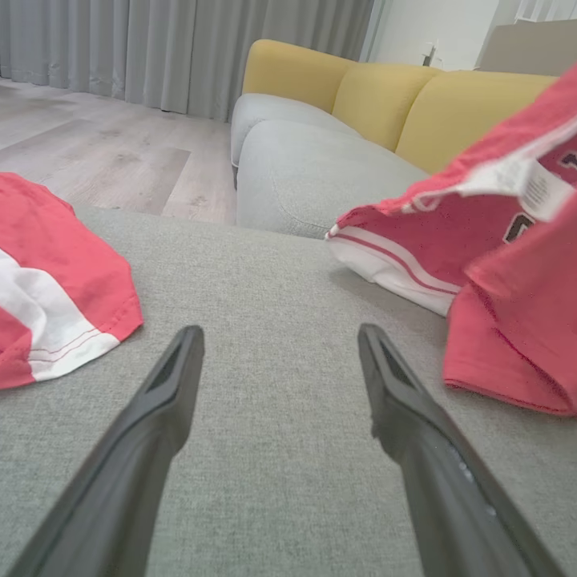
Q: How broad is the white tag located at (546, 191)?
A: Roughly 2.4 cm
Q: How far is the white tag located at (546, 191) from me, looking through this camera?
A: Roughly 21.9 cm
